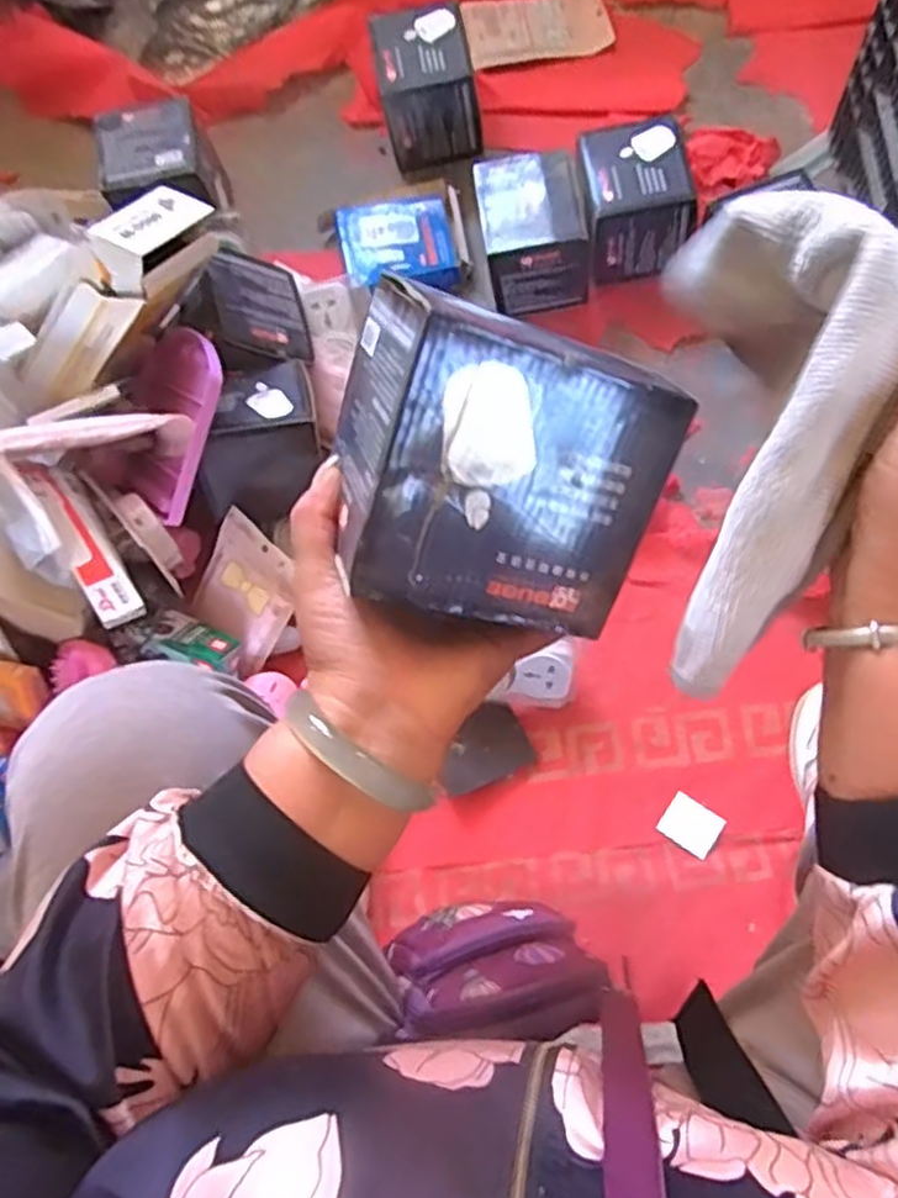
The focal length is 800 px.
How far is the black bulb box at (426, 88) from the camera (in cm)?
96.6
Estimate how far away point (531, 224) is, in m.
0.85
